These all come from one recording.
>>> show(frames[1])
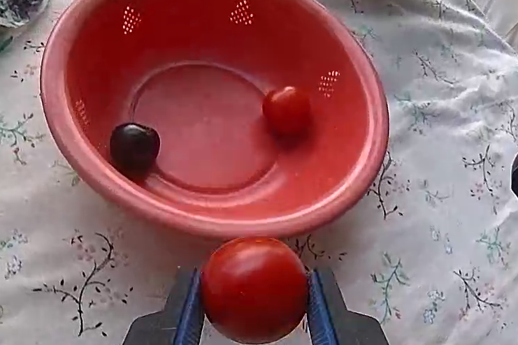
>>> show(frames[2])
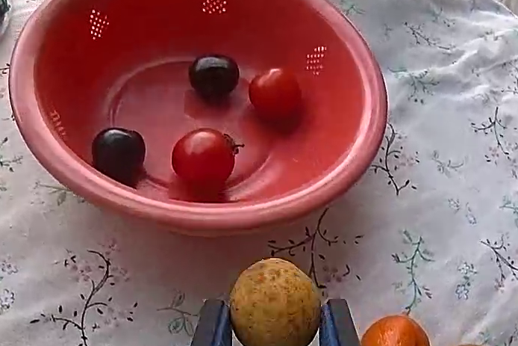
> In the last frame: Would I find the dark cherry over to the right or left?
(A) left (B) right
A
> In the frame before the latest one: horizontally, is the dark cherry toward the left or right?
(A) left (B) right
A
